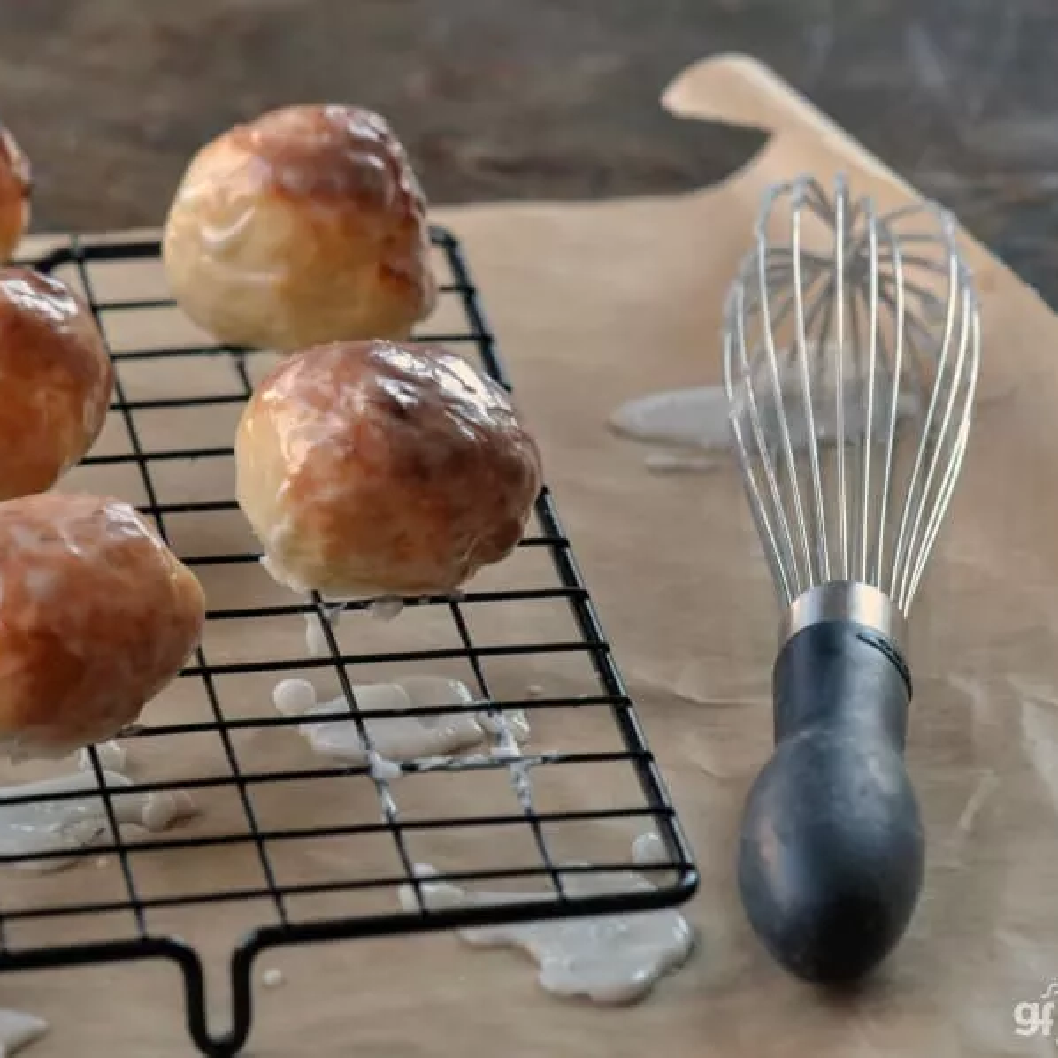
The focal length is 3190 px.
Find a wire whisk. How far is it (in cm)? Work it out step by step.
Location: (844, 545)
Opposite edges: (830, 977), (844, 184)
Apparent size = √((844 - 830)² + (977 - 184)²) = 793 px
Physical size ≈ 19.1 cm
Distance = focal length · physical size / apparent size = 3190 · 19.1 / 793 = 76.8 cm
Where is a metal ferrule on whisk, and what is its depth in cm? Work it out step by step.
Location: (846, 609)
Opposite edges: (784, 611), (904, 616)
Apparent size = √((904 - 784)² + (616 - 611)²) = 120 px
Physical size ≈ 2.6 cm
Distance = focal length · physical size / apparent size = 3190 · 2.6 / 120 = 69.1 cm
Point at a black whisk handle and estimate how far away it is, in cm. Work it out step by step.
Location: (832, 807)
Opposite edges: (825, 981), (843, 620)
Apparent size = √((843 - 825)² + (981 - 620)²) = 361 px
Physical size ≈ 7.3 cm
Distance = focal length · physical size / apparent size = 3190 · 7.3 / 361 = 64.5 cm
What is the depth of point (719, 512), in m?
0.82
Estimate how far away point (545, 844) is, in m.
0.69
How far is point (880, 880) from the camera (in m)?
0.63
